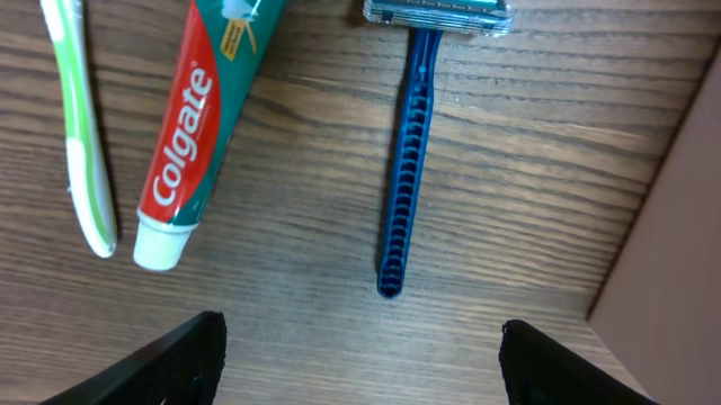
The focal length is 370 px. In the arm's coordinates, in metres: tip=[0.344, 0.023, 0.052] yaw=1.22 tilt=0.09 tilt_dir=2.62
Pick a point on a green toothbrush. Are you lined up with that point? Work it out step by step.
Green toothbrush: at (69, 24)
Where the gripper would land: (356, 230)
Gap right in the picture ≈ -0.095 m
Gap up in the picture ≈ 0.077 m
Picture right, in the arm's axes = (cos(yaw), sin(yaw)) = (cos(1.22), sin(1.22)) = (0.344, 0.939)
Picture up, in the arm's axes = (-sin(yaw), cos(yaw)) = (-0.939, 0.344)
Move = gap right · picture right + gap up · picture up = -0.095 · (0.344, 0.939) + 0.077 · (-0.939, 0.344) = (-0.105, -0.063) m
Goal = tip + move = (0.344, 0.023) + (-0.105, -0.063) = (0.239, -0.040) m
Distance to move = √((-0.105)² + (-0.063)²) = 0.122 m
Lined up (within 0.02 m)? 0.122 ≥ 0.02, so no
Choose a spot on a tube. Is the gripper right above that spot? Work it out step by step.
Tube: at (231, 24)
Where the gripper would land: (356, 230)
Gap right in the picture ≈ -0.039 m
Gap up in the picture ≈ 0.076 m
Picture right, in the arm's axes = (cos(yaw), sin(yaw)) = (cos(1.22), sin(1.22)) = (0.344, 0.939)
Picture up, in the arm's axes = (-sin(yaw), cos(yaw)) = (-0.939, 0.344)
Move = gap right · picture right + gap up · picture up = -0.039 · (0.344, 0.939) + 0.076 · (-0.939, 0.344) = (-0.085, -0.010) m
Goal = tip + move = (0.344, 0.023) + (-0.085, -0.010) = (0.259, 0.013) m
Distance to move = √((-0.085)² + (-0.010)²) = 0.086 m
Lined up (within 0.02 m)? 0.086 ≥ 0.02, so no
